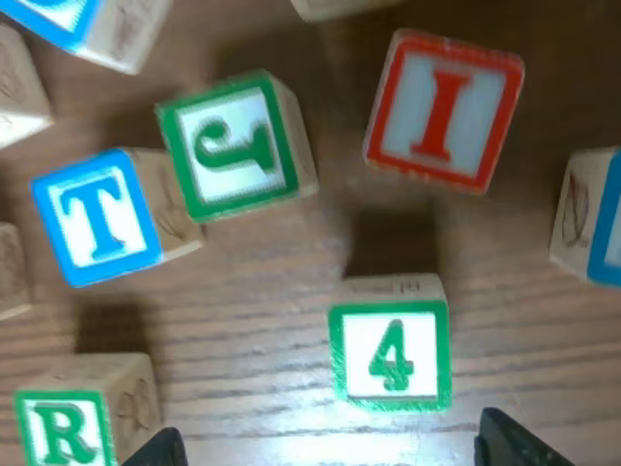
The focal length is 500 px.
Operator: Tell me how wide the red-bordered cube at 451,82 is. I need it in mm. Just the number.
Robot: 30
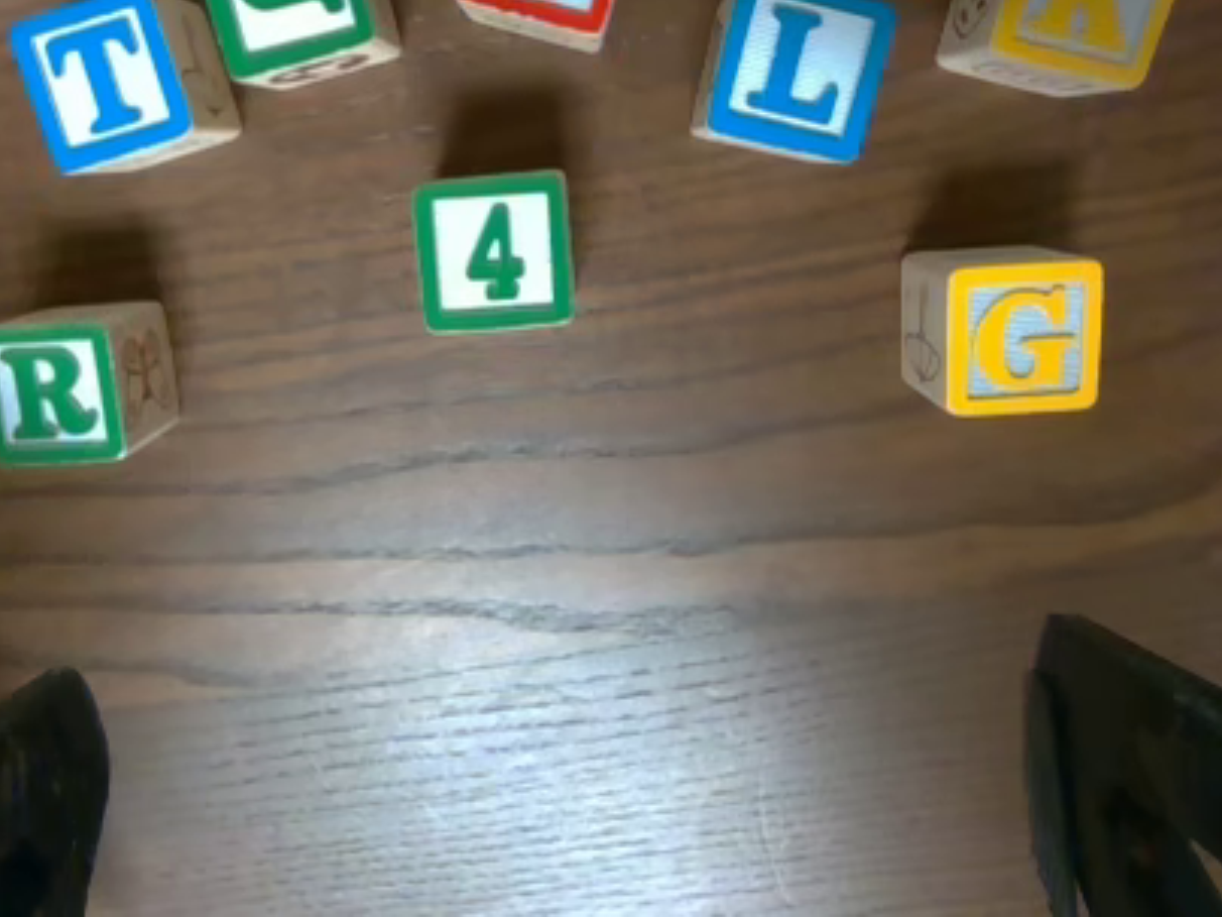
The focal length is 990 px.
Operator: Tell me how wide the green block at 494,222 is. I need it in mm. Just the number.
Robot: 30
